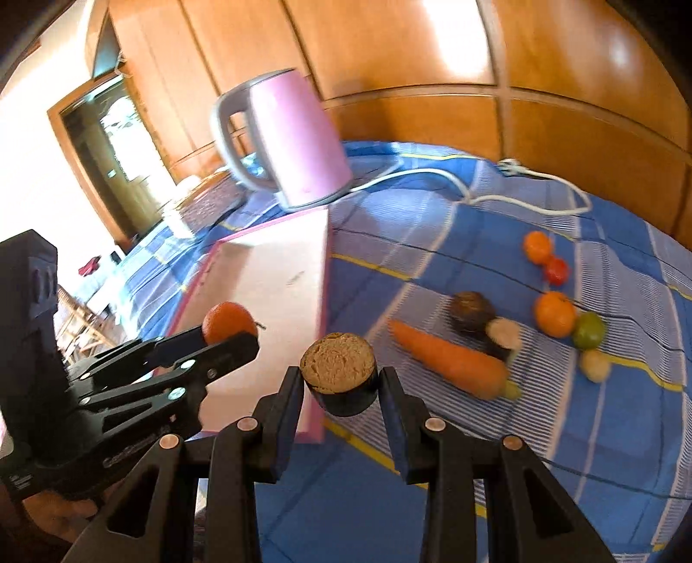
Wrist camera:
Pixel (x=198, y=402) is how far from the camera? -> 9.8 centimeters
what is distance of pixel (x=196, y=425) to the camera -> 8.6 centimeters
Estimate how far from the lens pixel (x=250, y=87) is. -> 27.3 centimeters
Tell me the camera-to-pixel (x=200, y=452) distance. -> 6.5 centimeters
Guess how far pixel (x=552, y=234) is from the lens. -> 23.9 centimeters
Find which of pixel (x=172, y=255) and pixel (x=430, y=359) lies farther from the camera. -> pixel (x=172, y=255)
